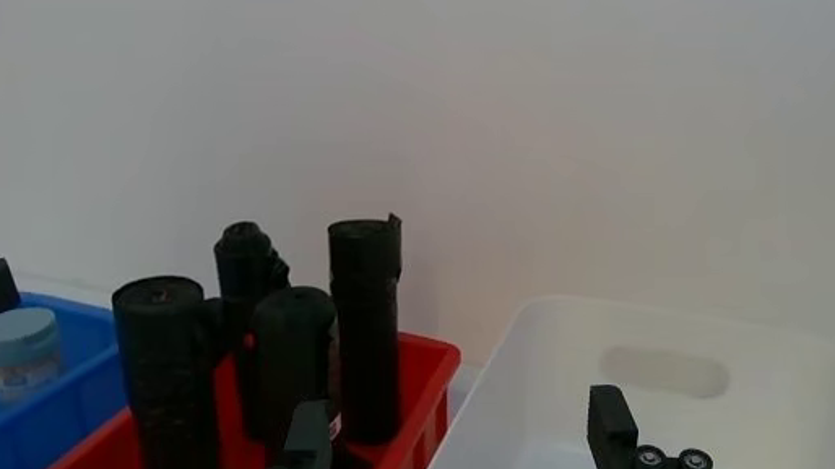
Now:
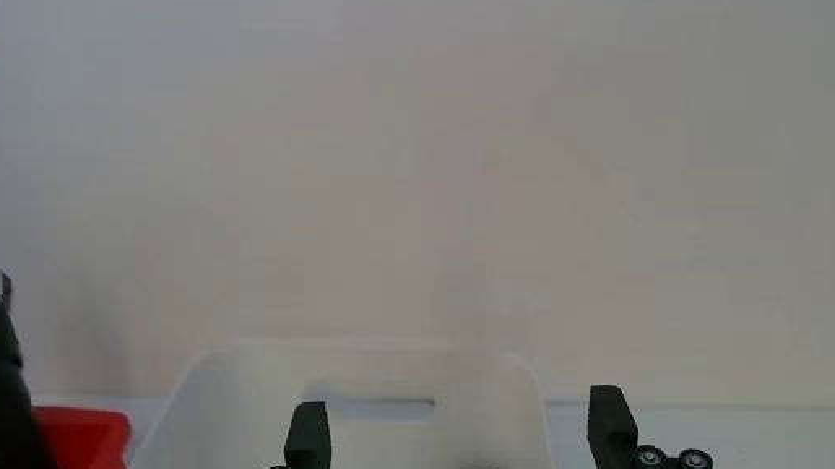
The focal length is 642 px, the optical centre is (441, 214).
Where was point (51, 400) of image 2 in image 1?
hidden
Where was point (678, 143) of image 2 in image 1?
out of view
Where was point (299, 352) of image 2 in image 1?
[608, 317]
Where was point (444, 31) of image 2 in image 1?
[770, 46]
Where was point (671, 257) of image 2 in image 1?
out of view
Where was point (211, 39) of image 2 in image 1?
[565, 51]
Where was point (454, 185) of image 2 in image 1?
[759, 188]
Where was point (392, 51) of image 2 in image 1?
[719, 62]
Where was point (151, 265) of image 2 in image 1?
[474, 242]
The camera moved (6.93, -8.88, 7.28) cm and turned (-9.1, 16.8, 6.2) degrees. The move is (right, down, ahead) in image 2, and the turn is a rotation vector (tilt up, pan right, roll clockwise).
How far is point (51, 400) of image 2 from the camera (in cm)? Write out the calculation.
Same point in image 1: hidden, so can't triangulate
Estimated depth ≈ 48.8 cm
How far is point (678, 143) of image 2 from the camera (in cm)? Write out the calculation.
Same point in image 1: out of view, so can't triangulate
Estimated depth ≈ 37.7 cm
